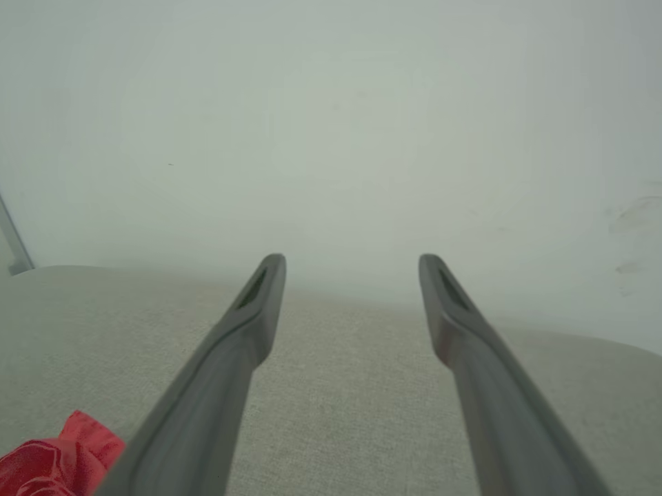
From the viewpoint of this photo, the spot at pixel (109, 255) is 89.4 centimetres away.
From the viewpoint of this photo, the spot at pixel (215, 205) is 71.7 centimetres away.
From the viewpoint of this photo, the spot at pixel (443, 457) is 28.1 centimetres away.
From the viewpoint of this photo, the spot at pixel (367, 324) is 45.3 centimetres away.
